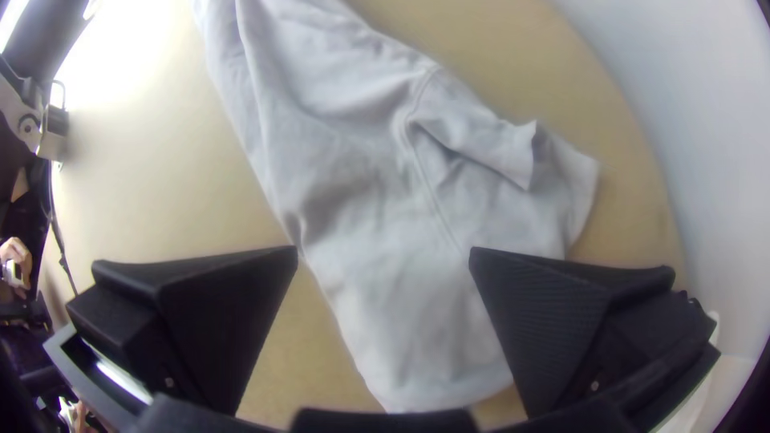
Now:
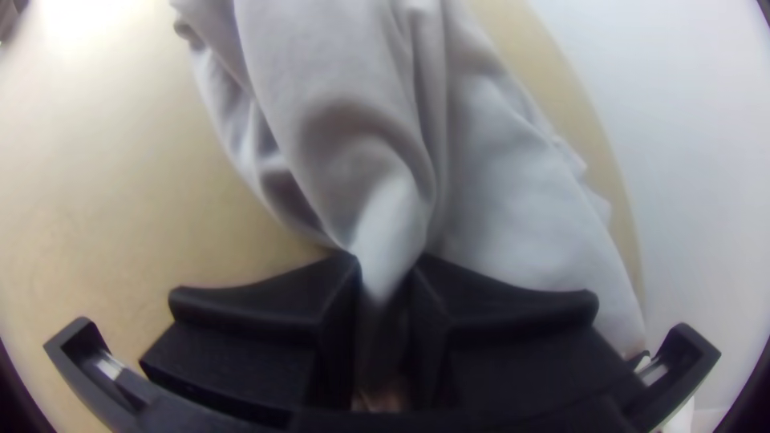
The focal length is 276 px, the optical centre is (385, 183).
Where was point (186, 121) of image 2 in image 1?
[273, 209]
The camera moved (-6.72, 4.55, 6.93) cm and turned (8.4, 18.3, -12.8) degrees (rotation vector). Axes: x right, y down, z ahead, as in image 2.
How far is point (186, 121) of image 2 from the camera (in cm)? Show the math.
In image 1: (273, 209)
Lens distortion: too large to triangulate
Estimated depth ≈ 9.0 cm
